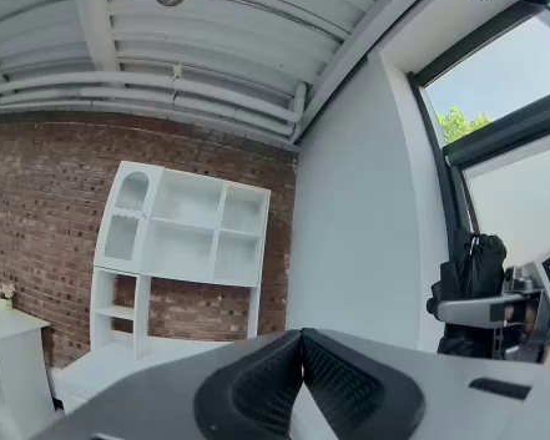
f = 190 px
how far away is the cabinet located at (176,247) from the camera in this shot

Measured from the camera, the cabinet located at (176,247) is 1.240 m away.

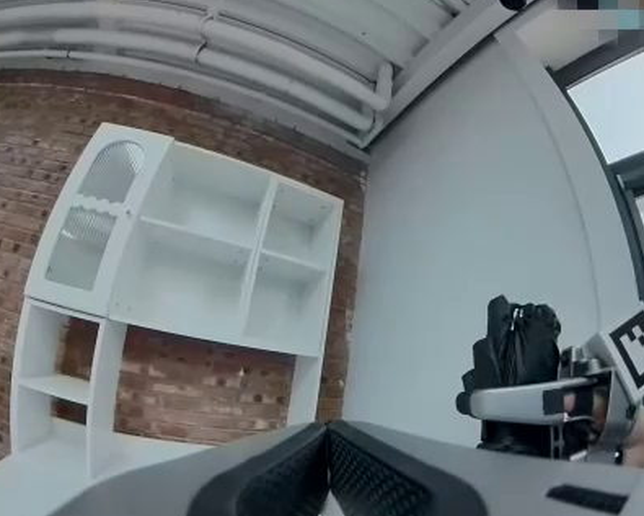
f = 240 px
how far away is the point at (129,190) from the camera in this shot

Measured from the camera, the point at (129,190) is 0.679 m away.

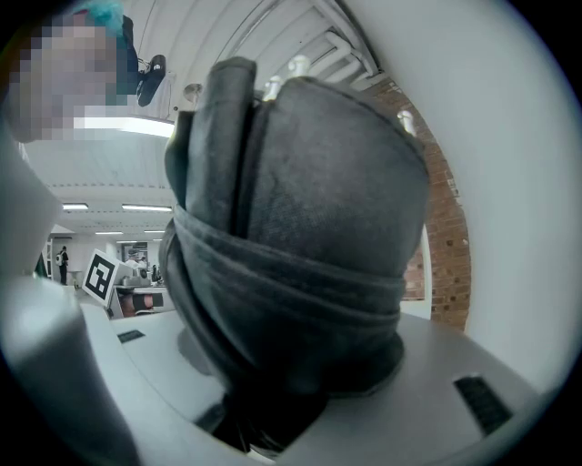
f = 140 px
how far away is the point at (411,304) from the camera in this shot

Measured from the camera, the point at (411,304) is 0.619 m away.

